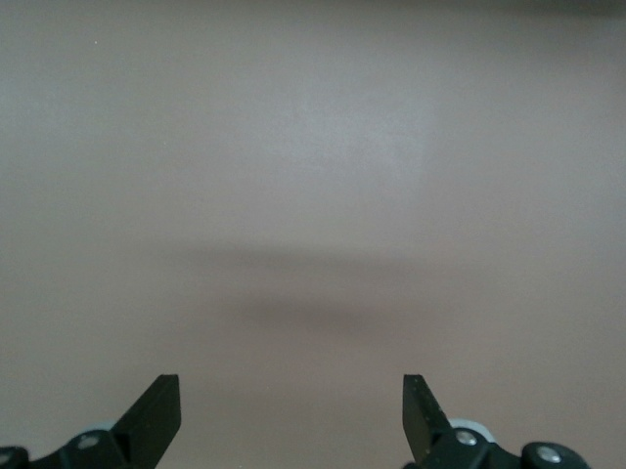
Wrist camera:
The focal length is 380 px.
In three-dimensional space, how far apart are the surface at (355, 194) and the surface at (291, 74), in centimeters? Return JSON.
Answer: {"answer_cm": 19.5}
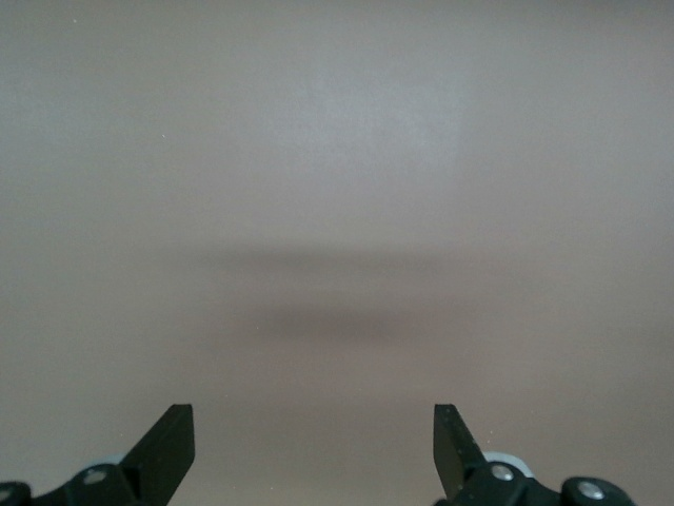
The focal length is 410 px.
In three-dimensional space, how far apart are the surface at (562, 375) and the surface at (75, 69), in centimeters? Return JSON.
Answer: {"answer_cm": 77.1}
